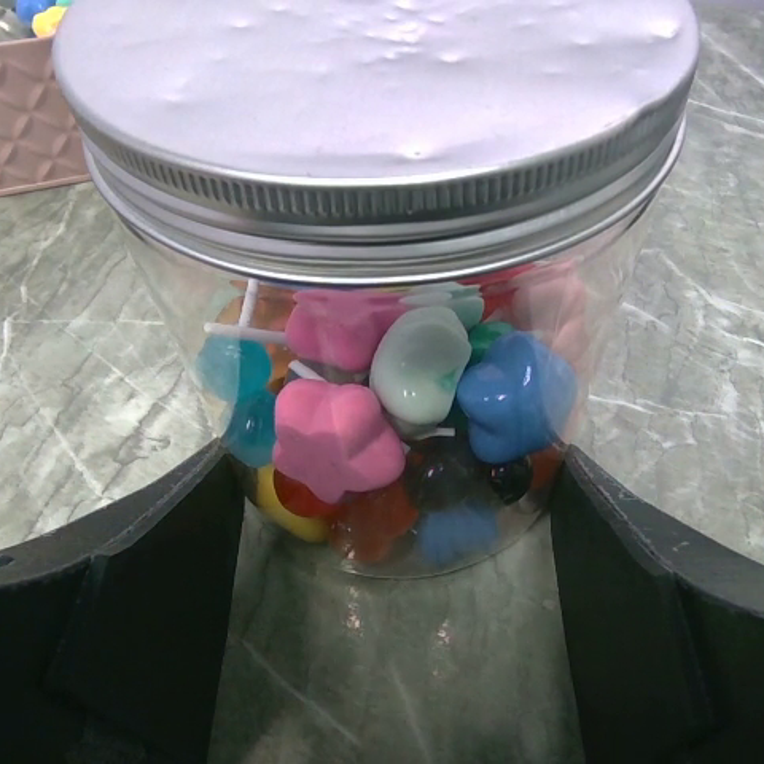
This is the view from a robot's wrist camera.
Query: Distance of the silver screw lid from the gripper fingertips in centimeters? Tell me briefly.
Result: approx 9.8 cm
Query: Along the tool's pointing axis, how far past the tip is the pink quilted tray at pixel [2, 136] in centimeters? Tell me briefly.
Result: Approximately 11.7 cm.
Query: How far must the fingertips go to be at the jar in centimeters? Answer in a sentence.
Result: It's 9.7 cm.
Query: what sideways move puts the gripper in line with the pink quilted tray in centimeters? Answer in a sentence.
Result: My estimate is 14.2 cm left.
